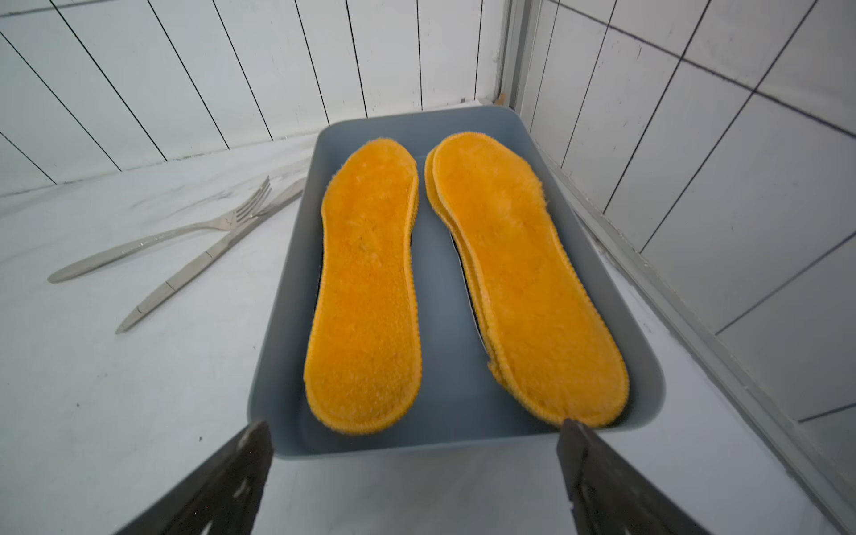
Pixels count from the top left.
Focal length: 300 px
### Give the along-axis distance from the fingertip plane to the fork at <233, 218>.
20.8 centimeters.

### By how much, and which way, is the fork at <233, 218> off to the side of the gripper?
Left 17.5 centimeters.

